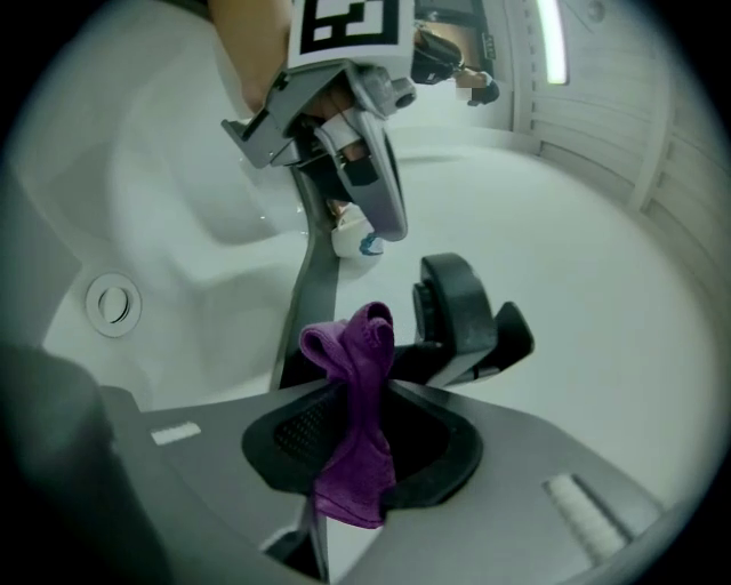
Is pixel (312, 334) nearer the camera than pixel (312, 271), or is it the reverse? Pixel (312, 334).
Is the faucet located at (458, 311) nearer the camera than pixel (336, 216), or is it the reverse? The faucet located at (458, 311).
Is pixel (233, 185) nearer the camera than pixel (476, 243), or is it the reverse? Pixel (233, 185).
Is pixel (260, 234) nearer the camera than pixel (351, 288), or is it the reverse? Pixel (260, 234).
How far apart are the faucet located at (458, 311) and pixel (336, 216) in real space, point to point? 32.8 centimeters.
